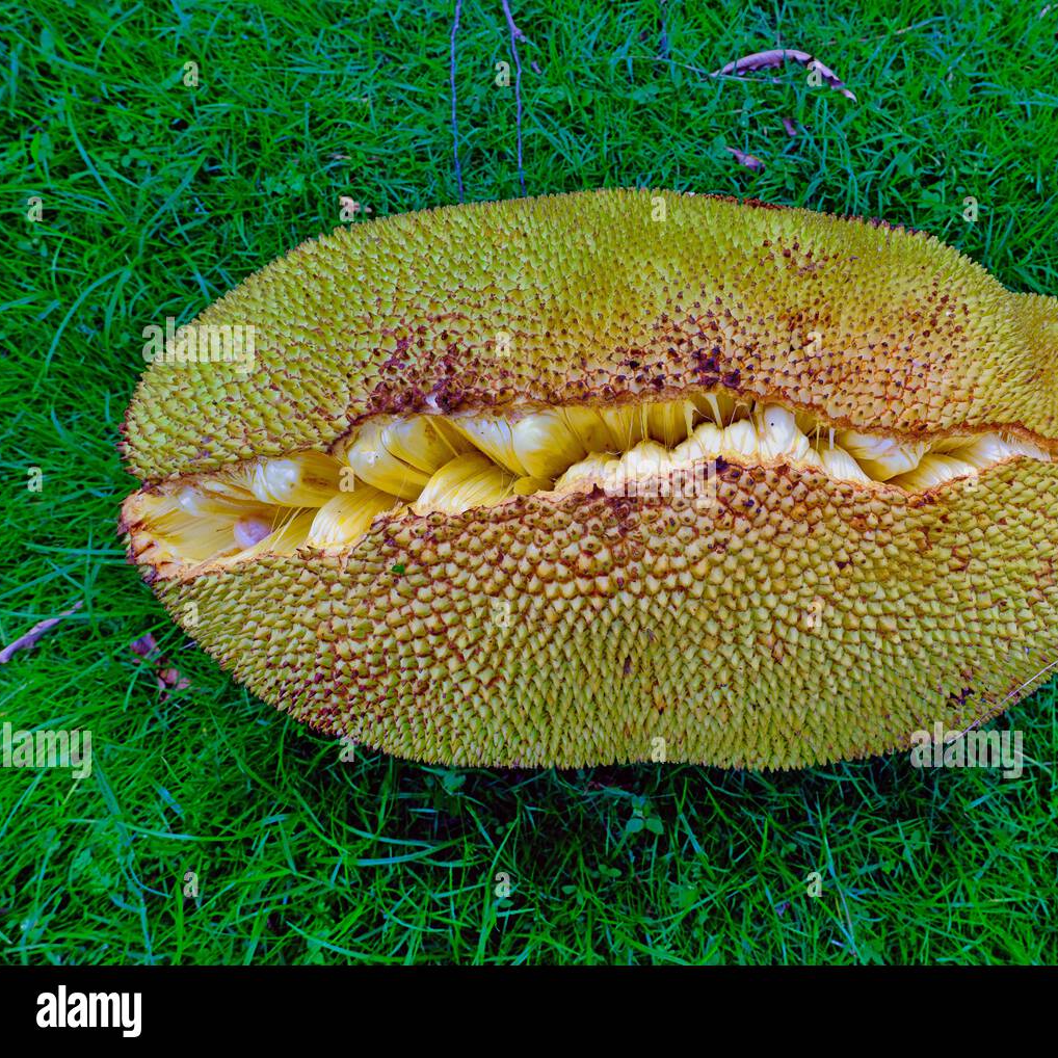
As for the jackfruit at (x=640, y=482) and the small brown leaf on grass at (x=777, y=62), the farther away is the small brown leaf on grass.
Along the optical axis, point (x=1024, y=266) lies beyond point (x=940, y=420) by 0.160 m.
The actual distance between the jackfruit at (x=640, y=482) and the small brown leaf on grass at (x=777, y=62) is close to 0.310 m.
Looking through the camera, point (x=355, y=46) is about 0.544 m away.
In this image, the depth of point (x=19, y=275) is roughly 0.538 m.
